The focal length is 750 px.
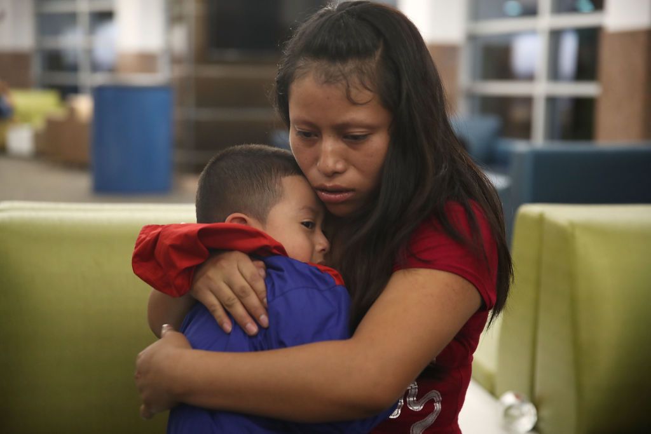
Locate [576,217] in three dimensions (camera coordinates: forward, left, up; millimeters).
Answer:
(1599, -532, 0)

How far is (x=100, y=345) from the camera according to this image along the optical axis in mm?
1420

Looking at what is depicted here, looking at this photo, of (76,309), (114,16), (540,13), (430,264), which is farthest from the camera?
(114,16)

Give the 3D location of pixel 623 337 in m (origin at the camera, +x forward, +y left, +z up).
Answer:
(1.55, -0.61, -0.25)

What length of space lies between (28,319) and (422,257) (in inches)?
32.8

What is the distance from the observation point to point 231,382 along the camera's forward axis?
2.89 ft

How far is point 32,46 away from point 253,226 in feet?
44.9

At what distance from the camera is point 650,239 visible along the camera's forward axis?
5.18 feet

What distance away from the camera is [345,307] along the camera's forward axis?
97 cm

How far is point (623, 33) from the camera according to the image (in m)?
5.30

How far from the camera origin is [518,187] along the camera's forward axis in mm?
3838

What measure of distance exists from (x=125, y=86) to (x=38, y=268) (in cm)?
606

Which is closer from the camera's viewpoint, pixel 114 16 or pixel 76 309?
pixel 76 309

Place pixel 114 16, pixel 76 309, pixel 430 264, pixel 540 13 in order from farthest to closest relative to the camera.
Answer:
pixel 114 16
pixel 540 13
pixel 76 309
pixel 430 264

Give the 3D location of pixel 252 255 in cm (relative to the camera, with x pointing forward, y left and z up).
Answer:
(102, 10, -5)

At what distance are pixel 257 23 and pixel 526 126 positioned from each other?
337 cm

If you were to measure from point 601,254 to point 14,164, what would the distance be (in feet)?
32.1

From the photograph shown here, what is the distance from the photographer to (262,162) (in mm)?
1098

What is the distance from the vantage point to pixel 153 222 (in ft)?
4.90

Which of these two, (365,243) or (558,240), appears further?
(558,240)

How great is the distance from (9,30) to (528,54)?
9.79m

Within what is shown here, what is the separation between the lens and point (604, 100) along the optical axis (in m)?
5.64

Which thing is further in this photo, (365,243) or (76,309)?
(76,309)
